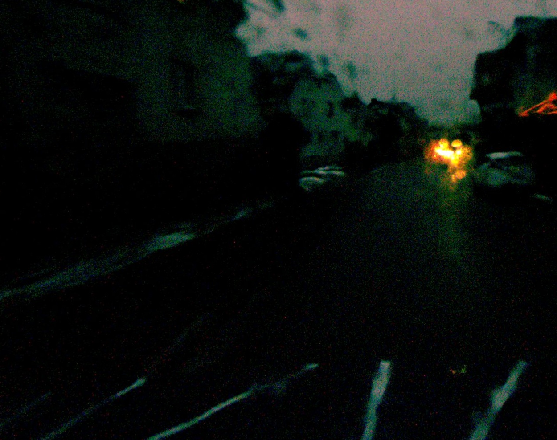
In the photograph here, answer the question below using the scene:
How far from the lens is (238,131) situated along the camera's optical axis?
16.7 m

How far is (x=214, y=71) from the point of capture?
47.2 ft

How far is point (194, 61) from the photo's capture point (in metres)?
13.0

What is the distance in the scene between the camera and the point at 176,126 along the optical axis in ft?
39.1

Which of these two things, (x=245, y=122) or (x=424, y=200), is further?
(x=245, y=122)

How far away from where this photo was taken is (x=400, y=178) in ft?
86.3

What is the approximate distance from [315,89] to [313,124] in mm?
3127

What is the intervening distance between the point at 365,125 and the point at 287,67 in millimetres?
22770

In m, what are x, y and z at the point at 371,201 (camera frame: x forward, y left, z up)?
(14.00, -3.17, 0.60)

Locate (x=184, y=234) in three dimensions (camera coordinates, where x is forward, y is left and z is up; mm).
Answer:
(8981, 1809, -252)

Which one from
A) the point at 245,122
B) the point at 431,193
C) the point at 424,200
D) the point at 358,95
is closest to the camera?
the point at 424,200

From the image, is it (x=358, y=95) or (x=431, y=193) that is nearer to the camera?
(x=431, y=193)

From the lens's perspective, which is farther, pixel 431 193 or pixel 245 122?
pixel 245 122

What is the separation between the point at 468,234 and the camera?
7826 millimetres

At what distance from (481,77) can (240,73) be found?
36034 millimetres

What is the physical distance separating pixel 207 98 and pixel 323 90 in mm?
24190

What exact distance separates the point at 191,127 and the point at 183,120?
509mm

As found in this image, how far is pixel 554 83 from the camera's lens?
24137 mm

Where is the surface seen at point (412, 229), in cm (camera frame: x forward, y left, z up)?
(891, -297, -27)

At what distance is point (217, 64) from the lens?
576 inches

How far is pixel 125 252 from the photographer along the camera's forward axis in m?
7.58

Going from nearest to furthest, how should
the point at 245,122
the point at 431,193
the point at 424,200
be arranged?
the point at 424,200 < the point at 431,193 < the point at 245,122

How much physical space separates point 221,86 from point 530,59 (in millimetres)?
26698
